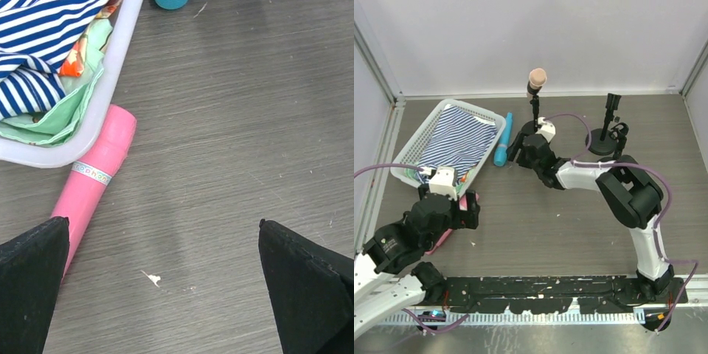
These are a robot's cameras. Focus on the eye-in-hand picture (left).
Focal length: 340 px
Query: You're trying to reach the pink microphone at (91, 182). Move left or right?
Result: Left.
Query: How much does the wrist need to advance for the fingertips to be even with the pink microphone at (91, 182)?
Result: 10.9 cm.
